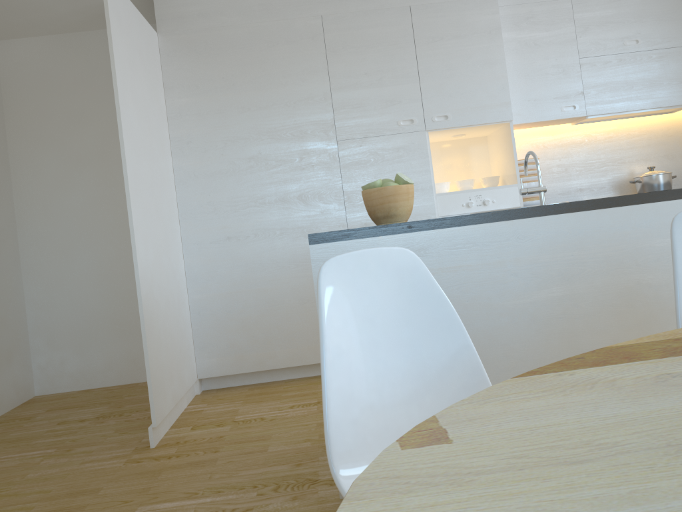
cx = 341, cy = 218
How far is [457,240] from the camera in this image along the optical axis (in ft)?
7.01

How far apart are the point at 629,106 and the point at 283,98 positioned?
2459mm

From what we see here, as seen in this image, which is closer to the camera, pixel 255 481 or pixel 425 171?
pixel 255 481

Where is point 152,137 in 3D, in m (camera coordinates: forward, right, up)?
(3.48, -1.11, 0.48)

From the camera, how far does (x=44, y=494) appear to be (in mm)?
2482

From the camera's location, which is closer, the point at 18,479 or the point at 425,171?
the point at 18,479

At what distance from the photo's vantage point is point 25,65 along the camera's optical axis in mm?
4488

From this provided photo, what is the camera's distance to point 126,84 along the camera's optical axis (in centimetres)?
310

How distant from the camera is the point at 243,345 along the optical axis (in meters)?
3.88

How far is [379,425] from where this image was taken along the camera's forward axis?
1142 millimetres

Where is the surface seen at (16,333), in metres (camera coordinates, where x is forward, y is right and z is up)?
(4.28, -2.35, -0.83)

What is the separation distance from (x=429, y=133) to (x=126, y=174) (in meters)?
2.05

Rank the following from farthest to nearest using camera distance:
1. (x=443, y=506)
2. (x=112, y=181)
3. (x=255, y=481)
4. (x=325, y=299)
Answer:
(x=112, y=181) → (x=255, y=481) → (x=325, y=299) → (x=443, y=506)

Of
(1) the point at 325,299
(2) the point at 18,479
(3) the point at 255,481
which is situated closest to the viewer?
(1) the point at 325,299

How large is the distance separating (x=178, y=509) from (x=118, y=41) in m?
2.25

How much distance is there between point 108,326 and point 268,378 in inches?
54.4

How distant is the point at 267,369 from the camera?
389cm

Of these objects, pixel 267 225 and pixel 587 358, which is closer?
pixel 587 358

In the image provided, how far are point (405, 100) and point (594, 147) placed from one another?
168cm

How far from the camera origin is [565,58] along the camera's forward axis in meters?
4.21

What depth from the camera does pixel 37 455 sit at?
302cm

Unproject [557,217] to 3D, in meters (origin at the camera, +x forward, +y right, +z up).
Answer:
(2.15, 0.79, 0.00)

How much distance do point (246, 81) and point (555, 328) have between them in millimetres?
2632
